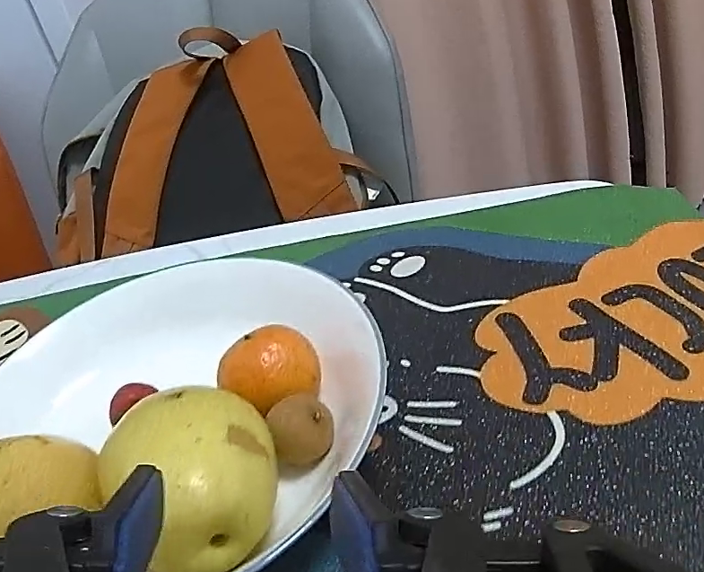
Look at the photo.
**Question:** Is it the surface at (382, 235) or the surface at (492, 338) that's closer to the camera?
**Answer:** the surface at (492, 338)

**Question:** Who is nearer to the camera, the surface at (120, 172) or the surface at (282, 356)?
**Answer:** the surface at (282, 356)

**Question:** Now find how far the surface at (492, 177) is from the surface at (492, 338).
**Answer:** 1.328 meters

